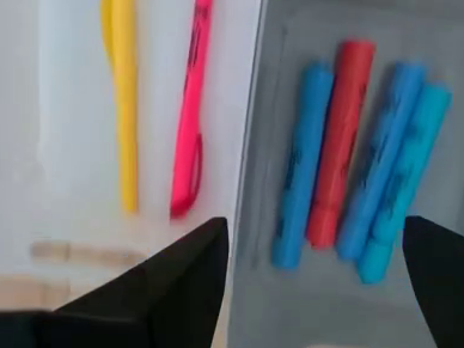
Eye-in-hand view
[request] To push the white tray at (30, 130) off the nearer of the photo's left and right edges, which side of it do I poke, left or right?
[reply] Right
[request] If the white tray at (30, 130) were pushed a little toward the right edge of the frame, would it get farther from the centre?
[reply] No
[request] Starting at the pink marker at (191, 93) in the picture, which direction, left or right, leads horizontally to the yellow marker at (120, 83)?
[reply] Left
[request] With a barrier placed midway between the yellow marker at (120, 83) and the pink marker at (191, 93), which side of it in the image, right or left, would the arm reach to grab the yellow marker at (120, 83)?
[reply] Left
